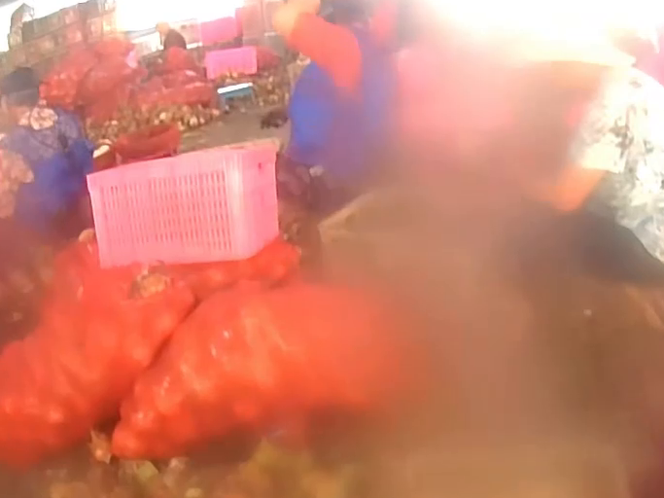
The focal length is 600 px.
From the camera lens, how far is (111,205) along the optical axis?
67.86 inches

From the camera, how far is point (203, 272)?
173.2 centimetres

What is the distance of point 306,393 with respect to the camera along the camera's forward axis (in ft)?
4.336

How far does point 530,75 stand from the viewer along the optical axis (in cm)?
125.7

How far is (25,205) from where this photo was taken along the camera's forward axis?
2.246 metres

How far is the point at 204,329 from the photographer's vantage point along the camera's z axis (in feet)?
4.380

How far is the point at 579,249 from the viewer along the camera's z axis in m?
1.357

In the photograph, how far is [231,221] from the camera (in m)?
1.633

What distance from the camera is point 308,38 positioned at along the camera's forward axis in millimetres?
1696

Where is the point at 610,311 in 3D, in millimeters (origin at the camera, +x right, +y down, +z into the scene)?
(711, 146, 1416)
